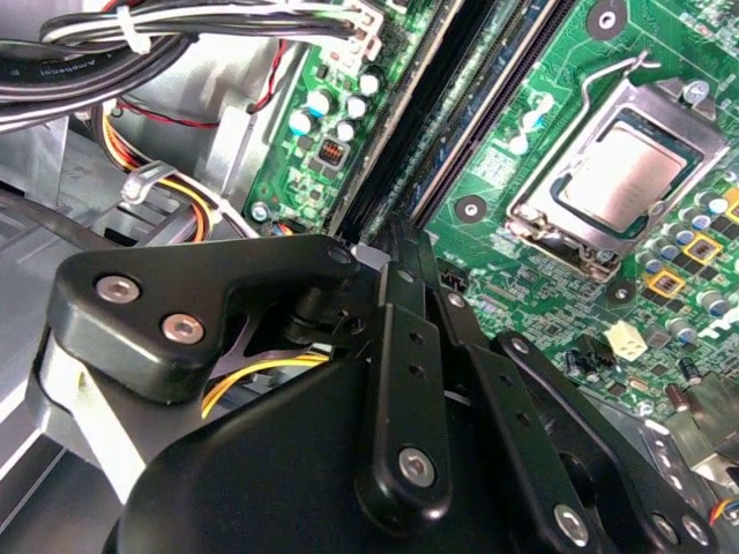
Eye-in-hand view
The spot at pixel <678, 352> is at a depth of 8 inches.
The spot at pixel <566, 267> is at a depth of 7 inches.
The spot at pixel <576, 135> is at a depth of 6 inches.
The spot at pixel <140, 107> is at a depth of 7 inches.
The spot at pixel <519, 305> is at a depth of 8 inches.
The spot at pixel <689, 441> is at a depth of 8 inches.
